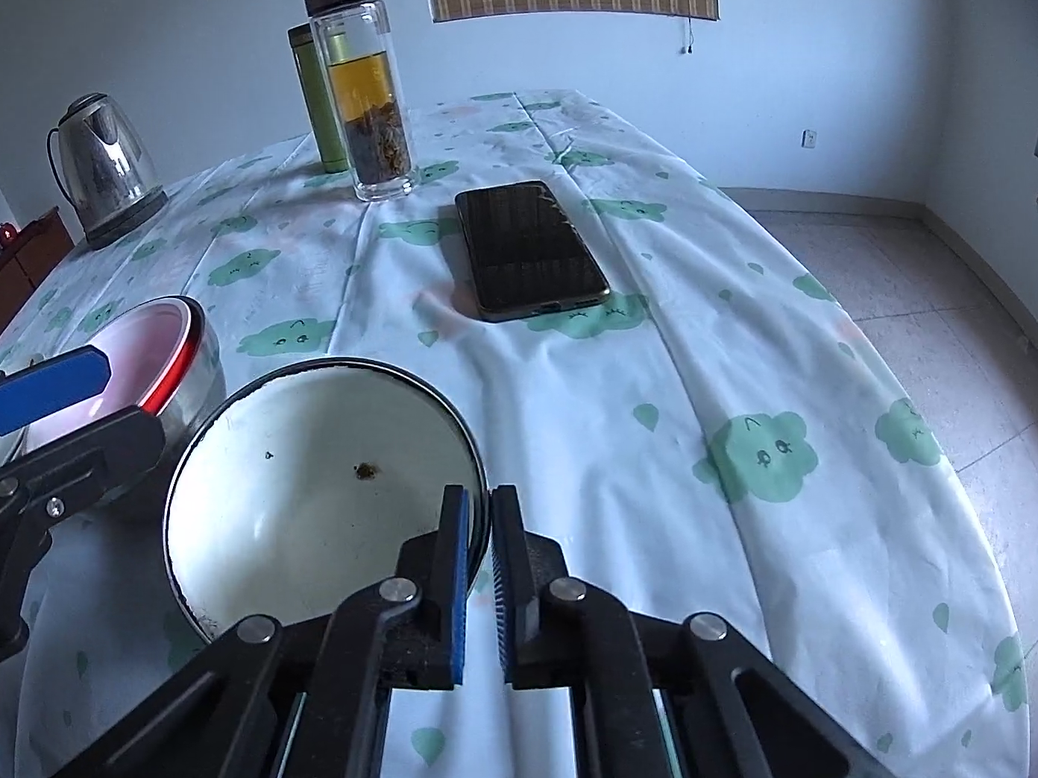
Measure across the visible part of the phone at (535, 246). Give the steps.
Actual size ≈ 7.3 cm
Edges: (469, 261), (580, 237)
Apparent size = √((580 − 469)² + (261 − 237)²) = 114 px
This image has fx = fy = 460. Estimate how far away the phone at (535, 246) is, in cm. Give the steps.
Depth = focal length × actual size ÷ apparent size = 460 × 7.3 ÷ 114 = 29.5 cm
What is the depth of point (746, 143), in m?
1.620
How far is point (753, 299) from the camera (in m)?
0.230
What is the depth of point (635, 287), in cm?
24.9
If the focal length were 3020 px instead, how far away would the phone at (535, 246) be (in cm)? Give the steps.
Depth = focal length × actual size ÷ apparent size = 3020 × 7.3 ÷ 114 = 193.4 cm
